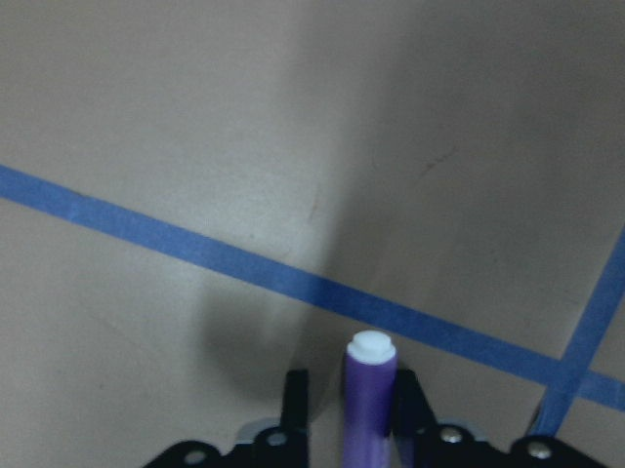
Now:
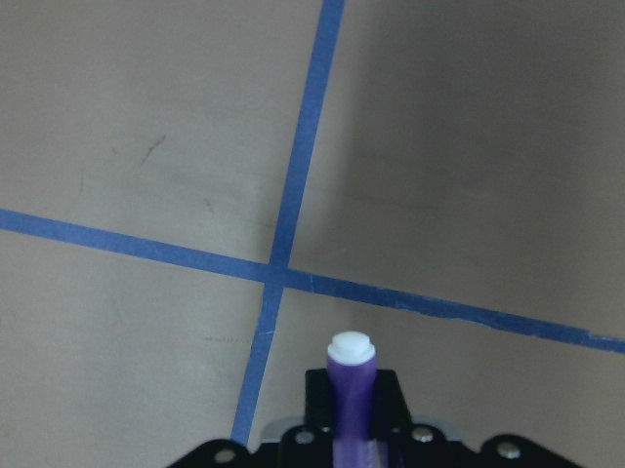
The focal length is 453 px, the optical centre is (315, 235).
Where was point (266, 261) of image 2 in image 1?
[557, 356]
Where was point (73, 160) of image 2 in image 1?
[307, 172]
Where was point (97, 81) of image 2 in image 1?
[368, 56]
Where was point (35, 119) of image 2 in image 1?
[263, 103]
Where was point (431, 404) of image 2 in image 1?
out of view
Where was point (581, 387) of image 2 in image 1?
out of view
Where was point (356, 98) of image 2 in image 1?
out of view
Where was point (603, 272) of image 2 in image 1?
out of view
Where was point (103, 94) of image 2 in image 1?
[373, 76]
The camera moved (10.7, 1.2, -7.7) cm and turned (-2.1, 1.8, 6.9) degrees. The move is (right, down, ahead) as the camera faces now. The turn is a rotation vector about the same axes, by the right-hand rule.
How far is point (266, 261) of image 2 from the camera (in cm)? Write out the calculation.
Match in image 1: (557, 356)
Lens distortion: small
Corrected for the turn = (557, 356) rotated by (2.1, -1.8, -6.9) degrees = (549, 308)
Disparity in x = 549 - 266 = 283 px
Pixels from centre = 549 - 315 = 234 px
Depth = (focal length · move right - pixels from centre · move ahead) / disparity = (453 · 10.7 - 234 · (-7.7)) / 283 = (4847.1 - (-1801.8)) / 283 = 6648.9 / 283 = 23.5 cm
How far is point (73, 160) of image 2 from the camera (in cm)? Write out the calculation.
Match in image 1: (307, 172)
Lens distortion: small
Corrected for the turn = (307, 172) rotated by (2.1, -1.8, -6.9) degrees = (284, 157)
Disparity in x = 284 - 73 = 211 px
Pixels from centre = 284 - 315 = -31 px
Depth = (focal length · move right - pixels from centre · move ahead) / disparity = (453 · 10.7 - (-31) · (-7.7)) / 211 = (4847.1 - 238.7) / 211 = 4608.4 / 211 = 21.8 cm
